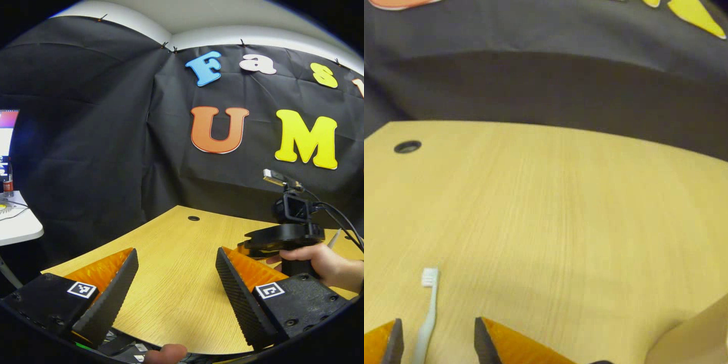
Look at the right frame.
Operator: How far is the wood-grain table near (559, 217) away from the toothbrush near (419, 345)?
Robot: Approximately 210 millimetres.
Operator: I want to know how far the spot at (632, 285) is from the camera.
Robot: It's about 218 millimetres away.
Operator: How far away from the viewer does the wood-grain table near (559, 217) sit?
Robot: Approximately 288 millimetres.
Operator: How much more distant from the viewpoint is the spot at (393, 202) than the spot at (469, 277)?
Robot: by 75 millimetres
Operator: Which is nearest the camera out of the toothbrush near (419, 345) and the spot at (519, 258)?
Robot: The toothbrush near (419, 345) is closer to the camera.
